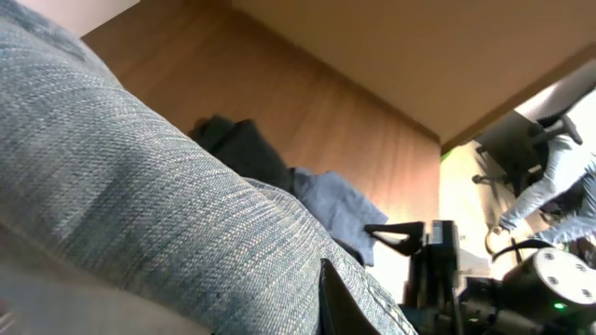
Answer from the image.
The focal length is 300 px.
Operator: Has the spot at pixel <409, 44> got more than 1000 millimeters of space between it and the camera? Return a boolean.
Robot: false
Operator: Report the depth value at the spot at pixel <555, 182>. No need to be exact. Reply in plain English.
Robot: The photo places the spot at pixel <555, 182> at a depth of 1692 millimeters.
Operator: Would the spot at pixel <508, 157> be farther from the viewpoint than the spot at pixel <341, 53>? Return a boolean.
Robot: true
